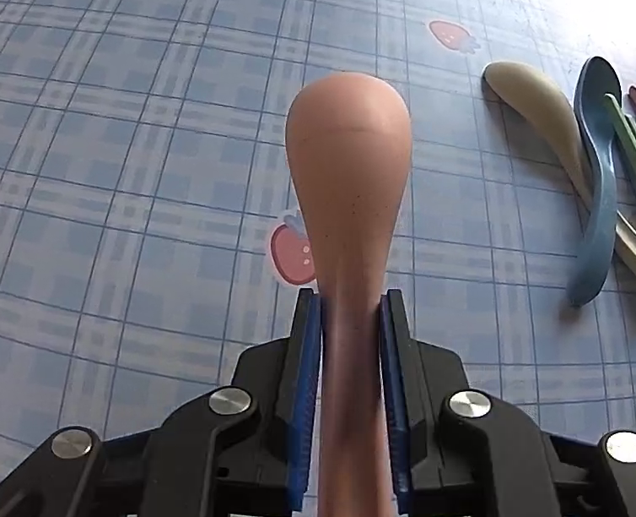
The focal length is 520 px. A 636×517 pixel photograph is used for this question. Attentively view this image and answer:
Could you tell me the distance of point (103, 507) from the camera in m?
0.07

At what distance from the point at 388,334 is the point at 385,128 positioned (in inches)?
2.22

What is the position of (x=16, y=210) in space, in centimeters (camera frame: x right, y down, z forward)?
(-11.7, -1.4, 17.7)

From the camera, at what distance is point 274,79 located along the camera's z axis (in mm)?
225

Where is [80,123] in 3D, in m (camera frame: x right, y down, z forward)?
(-0.101, -0.053, 0.197)

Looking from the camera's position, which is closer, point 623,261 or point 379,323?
point 379,323

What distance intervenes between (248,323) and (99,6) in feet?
0.59

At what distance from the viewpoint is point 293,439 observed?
79 millimetres

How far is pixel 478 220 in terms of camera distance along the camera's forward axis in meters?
0.21

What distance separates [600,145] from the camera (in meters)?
0.23

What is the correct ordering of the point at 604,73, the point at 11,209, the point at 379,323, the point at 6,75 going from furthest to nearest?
the point at 604,73, the point at 6,75, the point at 11,209, the point at 379,323

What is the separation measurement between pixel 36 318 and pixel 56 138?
0.08 meters

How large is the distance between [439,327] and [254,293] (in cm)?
6.9

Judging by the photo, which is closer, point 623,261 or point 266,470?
point 266,470

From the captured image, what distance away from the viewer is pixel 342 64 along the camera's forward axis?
237mm

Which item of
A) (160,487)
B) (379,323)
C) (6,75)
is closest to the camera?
(160,487)

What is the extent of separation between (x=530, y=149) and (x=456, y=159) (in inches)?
1.72

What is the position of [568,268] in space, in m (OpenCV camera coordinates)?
(0.109, 0.007, 0.210)

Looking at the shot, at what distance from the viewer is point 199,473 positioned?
67 millimetres

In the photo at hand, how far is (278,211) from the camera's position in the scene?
198mm

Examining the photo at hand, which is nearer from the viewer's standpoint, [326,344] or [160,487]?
[160,487]

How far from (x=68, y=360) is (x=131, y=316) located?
0.090 feet

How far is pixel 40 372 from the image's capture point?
156 mm
